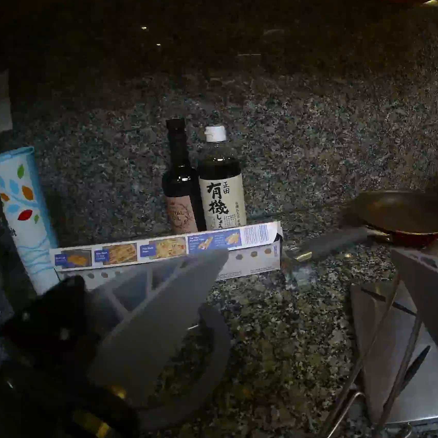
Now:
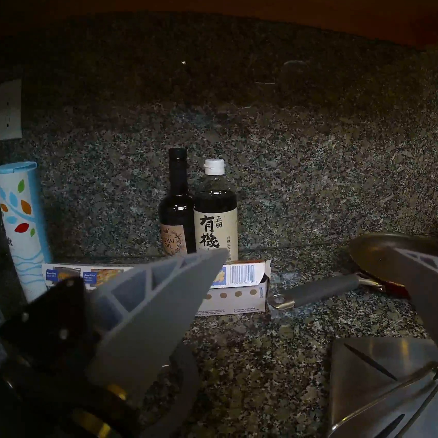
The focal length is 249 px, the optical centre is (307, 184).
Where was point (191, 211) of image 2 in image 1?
[195, 181]
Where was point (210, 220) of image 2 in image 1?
[217, 186]
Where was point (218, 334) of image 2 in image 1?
[238, 295]
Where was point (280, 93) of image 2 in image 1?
[272, 56]
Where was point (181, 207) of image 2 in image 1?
[184, 178]
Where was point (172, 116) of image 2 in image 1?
[165, 88]
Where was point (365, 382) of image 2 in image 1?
[387, 320]
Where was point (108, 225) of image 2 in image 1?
[110, 206]
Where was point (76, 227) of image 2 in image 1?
[78, 212]
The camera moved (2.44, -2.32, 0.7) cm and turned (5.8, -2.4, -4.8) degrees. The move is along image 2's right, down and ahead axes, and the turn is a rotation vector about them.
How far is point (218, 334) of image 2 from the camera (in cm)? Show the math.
Match in image 1: (238, 295)
Lens distortion: too large to triangulate
Depth: about 30.0 cm
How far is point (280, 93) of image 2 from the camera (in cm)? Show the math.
Match in image 1: (272, 56)
Lens distortion: too large to triangulate
Depth: about 46.9 cm
